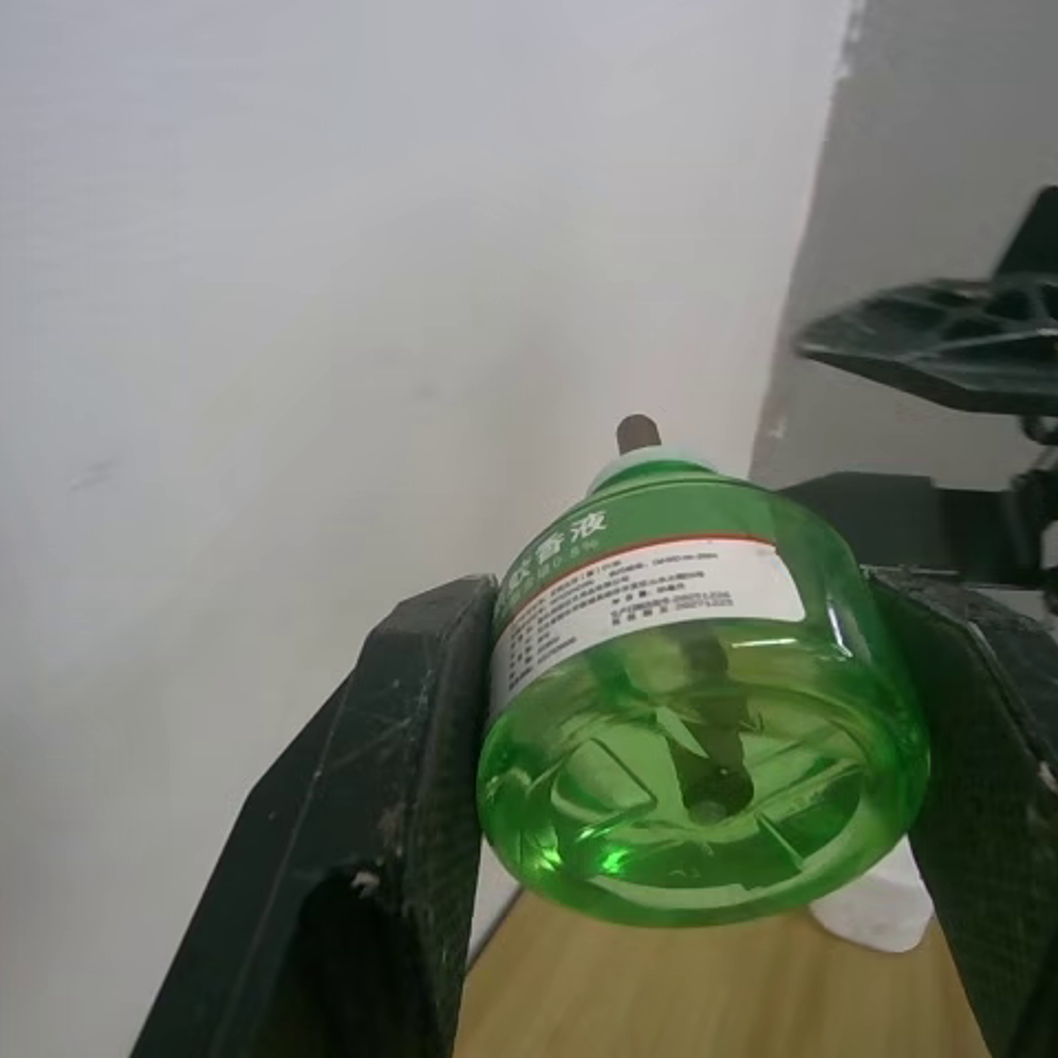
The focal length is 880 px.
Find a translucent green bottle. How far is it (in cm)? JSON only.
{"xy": [704, 759], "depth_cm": 7.7}
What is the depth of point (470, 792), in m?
0.079
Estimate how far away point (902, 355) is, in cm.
12.8
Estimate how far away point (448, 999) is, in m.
0.070
